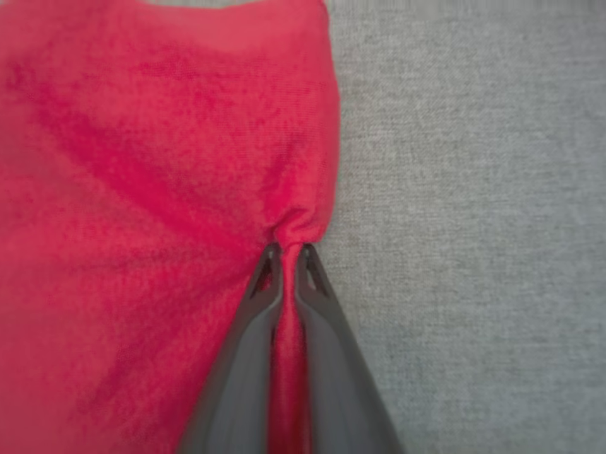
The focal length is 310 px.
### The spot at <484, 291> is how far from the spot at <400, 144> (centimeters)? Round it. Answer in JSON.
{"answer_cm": 5}

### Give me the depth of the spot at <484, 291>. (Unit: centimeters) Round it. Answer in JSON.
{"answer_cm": 10}

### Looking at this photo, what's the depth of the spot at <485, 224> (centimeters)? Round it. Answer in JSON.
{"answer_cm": 10}

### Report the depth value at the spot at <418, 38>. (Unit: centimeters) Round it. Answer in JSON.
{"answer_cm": 11}

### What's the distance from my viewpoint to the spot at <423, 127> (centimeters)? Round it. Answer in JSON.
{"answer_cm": 11}

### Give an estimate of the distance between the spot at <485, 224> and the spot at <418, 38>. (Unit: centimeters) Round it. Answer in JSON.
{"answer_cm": 7}

